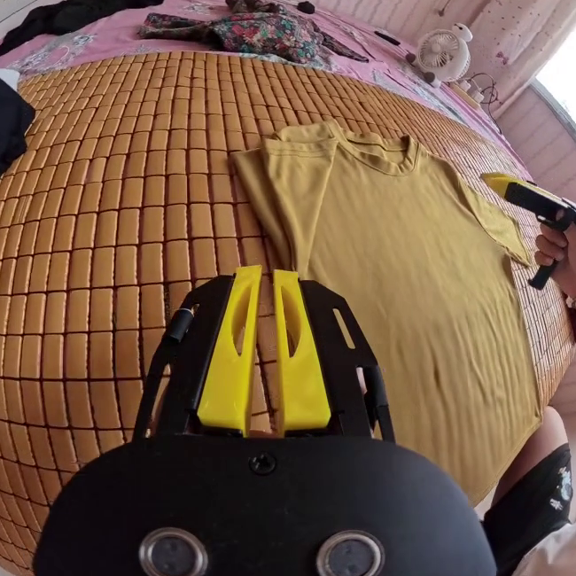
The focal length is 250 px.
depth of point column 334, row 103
402 mm

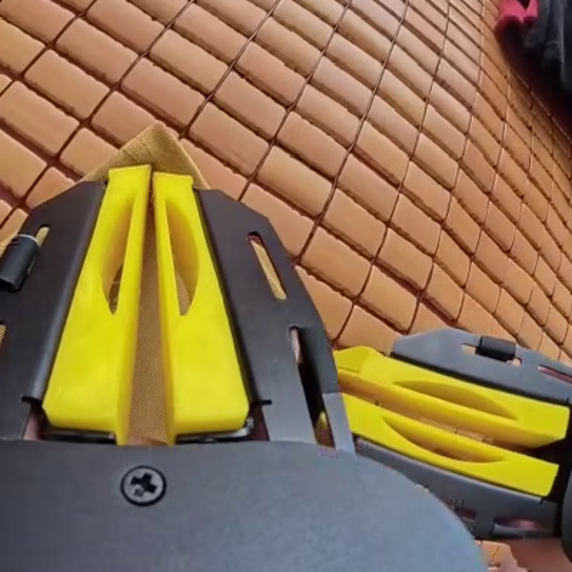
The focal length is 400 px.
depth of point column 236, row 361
77 mm

